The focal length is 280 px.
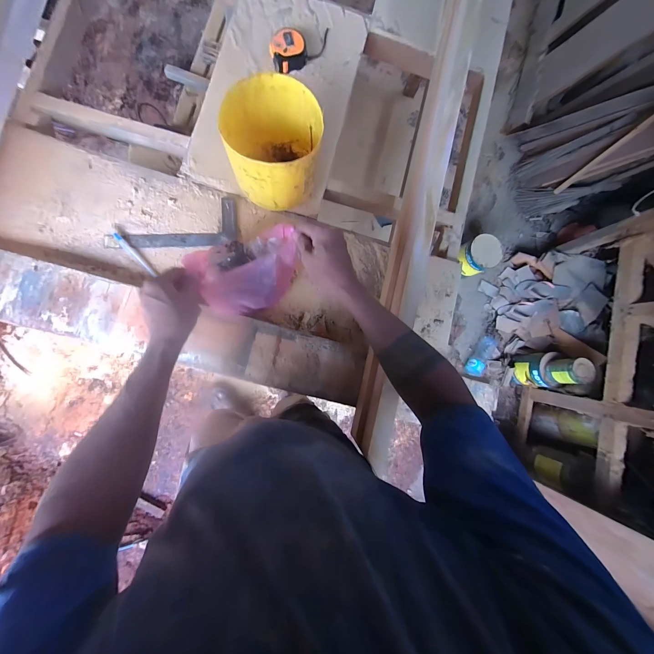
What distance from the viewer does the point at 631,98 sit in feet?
3.952

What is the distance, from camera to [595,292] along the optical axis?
136.3 centimetres

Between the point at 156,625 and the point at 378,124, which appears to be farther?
the point at 378,124

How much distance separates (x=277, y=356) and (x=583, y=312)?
160.8cm

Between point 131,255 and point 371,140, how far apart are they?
151.3 cm

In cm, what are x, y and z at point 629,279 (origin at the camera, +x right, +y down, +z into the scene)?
(122.5, -19.3, 111.8)

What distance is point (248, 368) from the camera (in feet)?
1.715

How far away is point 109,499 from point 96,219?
508 millimetres

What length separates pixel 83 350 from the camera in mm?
1224

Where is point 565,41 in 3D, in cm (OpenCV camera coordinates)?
(128.9, -154.2, 148.9)

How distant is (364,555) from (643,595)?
1248mm

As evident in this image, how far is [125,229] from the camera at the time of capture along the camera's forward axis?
0.542 meters

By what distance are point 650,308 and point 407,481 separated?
3.850ft

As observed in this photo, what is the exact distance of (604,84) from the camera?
1423 millimetres

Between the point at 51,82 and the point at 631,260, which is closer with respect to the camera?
the point at 51,82

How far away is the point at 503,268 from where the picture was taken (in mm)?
1521

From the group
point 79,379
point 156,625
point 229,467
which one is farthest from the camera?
point 79,379

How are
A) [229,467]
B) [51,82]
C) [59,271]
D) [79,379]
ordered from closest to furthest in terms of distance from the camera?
[229,467] → [59,271] → [51,82] → [79,379]

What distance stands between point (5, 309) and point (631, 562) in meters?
1.672

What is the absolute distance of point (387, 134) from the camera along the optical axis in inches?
60.15

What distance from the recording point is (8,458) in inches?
45.39

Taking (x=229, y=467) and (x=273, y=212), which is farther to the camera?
(x=273, y=212)

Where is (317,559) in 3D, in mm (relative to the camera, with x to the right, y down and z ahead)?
(-7, 169, 200)
